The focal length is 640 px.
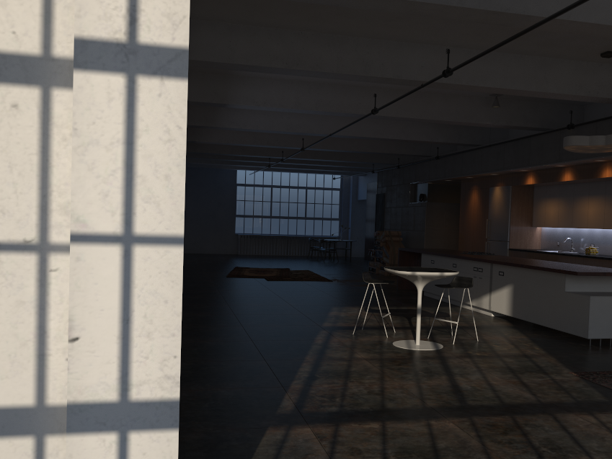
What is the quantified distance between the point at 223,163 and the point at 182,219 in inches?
838

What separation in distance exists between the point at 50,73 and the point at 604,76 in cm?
887

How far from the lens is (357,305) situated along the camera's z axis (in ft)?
38.0

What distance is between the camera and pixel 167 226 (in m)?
2.42

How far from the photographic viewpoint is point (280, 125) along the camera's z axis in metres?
14.2

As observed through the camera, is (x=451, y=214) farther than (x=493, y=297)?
Yes

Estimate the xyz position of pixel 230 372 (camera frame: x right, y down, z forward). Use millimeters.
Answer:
(-733, 1394, 6194)

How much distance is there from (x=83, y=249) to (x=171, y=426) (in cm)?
75

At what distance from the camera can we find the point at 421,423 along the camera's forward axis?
4759 mm

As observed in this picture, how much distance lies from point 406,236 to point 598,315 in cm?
1089

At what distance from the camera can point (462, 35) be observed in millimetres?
8276

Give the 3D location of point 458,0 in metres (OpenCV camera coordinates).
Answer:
(1.36, -2.05, 5.73)

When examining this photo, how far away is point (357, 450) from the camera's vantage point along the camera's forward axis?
4.15 metres

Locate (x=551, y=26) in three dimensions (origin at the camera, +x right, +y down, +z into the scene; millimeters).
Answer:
(2377, -1972, 6172)

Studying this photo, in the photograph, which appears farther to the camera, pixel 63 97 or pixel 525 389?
pixel 525 389

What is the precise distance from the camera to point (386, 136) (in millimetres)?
14721

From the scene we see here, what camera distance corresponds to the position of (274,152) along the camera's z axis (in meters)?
20.0

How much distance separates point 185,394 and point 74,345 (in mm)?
3189

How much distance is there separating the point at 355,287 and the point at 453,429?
33.5ft

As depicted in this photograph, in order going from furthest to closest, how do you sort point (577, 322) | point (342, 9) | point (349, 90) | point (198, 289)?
point (198, 289), point (349, 90), point (577, 322), point (342, 9)

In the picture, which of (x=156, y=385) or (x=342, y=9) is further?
(x=342, y=9)

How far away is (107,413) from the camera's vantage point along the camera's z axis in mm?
2386

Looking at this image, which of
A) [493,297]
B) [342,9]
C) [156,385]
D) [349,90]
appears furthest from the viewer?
[349,90]
